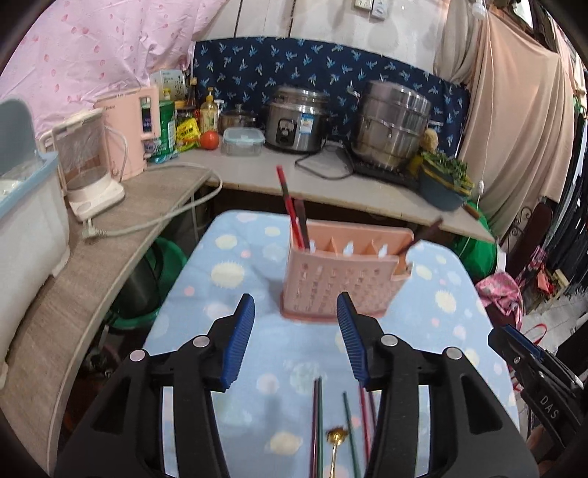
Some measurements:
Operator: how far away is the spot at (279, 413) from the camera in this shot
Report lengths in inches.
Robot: 9 inches.
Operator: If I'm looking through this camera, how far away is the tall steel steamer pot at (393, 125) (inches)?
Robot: 26 inches.
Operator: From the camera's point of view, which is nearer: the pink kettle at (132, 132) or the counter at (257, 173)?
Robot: The pink kettle.
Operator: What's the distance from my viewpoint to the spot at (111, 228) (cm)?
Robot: 33 centimeters.
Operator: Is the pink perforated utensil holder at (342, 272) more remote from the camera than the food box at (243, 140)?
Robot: No.
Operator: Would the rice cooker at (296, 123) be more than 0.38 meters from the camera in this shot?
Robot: Yes.
